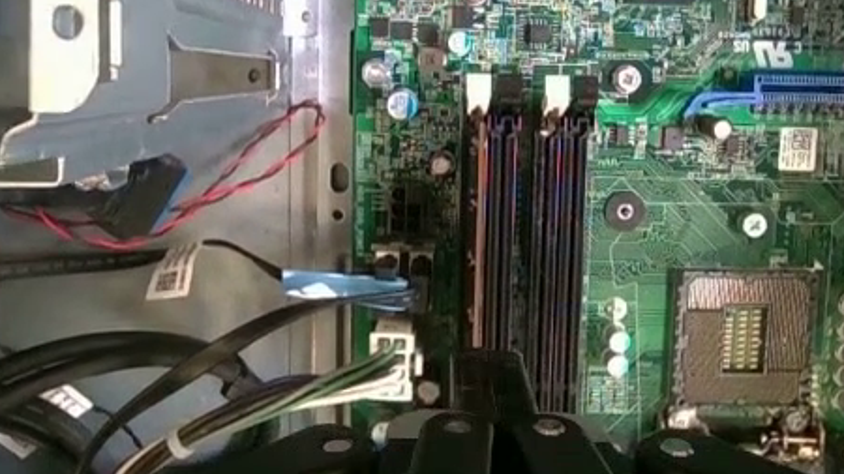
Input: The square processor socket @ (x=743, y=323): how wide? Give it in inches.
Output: 1.6
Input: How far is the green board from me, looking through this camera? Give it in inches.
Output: 8.4
